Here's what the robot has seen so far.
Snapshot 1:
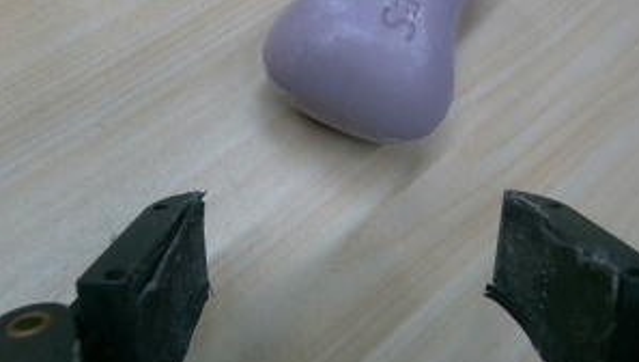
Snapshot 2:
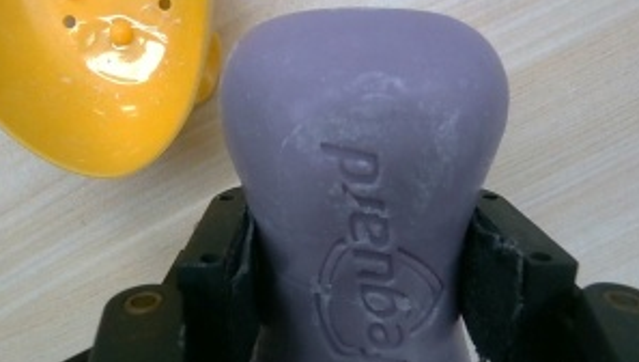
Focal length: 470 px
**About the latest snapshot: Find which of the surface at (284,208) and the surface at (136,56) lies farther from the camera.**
The surface at (136,56)

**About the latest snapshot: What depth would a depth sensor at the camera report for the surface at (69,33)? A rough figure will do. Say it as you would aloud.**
Fifteen centimetres

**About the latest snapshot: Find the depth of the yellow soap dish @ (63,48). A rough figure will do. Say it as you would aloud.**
Fifteen centimetres

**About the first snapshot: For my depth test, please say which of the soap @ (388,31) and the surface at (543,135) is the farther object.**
The surface at (543,135)

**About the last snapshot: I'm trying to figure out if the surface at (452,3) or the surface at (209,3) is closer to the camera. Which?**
The surface at (209,3)

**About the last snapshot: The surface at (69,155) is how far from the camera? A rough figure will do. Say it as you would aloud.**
Thirteen centimetres

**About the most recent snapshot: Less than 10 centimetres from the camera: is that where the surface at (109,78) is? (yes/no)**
No

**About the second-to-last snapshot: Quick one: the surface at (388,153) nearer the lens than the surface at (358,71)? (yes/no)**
No

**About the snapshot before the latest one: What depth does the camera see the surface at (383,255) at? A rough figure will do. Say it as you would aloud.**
Twelve centimetres

